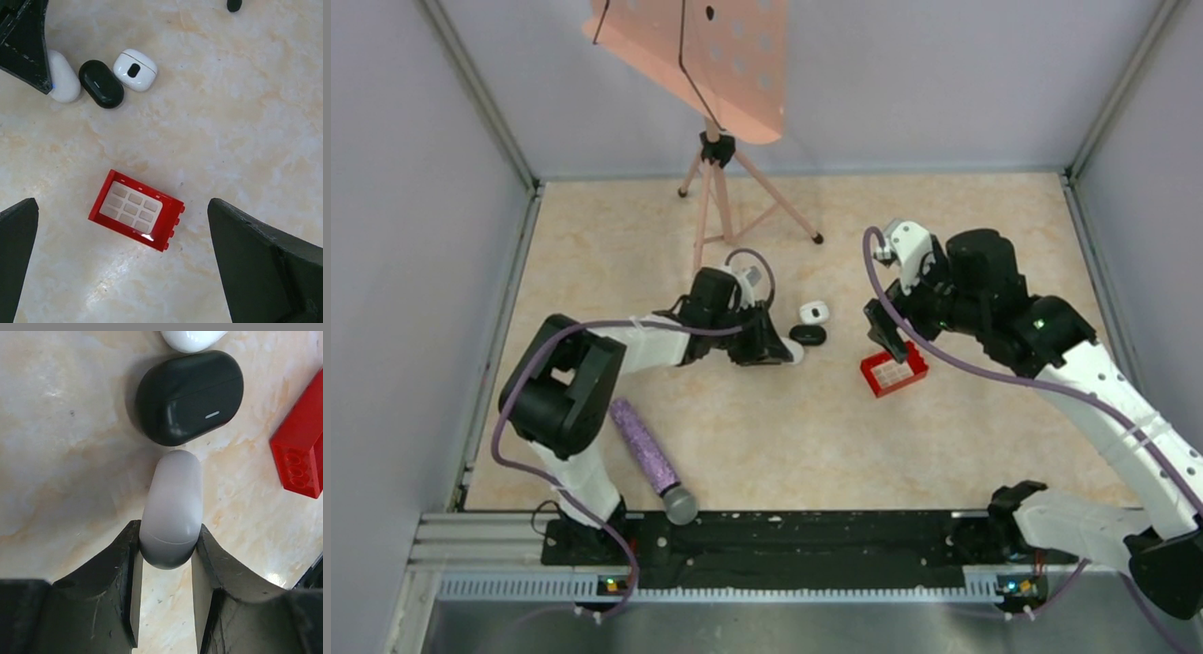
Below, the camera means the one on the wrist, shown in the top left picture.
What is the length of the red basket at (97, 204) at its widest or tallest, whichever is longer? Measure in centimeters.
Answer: roughly 9.9 centimetres
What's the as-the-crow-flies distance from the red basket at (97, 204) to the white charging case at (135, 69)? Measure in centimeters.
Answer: roughly 17.3 centimetres
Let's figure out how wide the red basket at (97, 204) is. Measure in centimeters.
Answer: roughly 6.6 centimetres
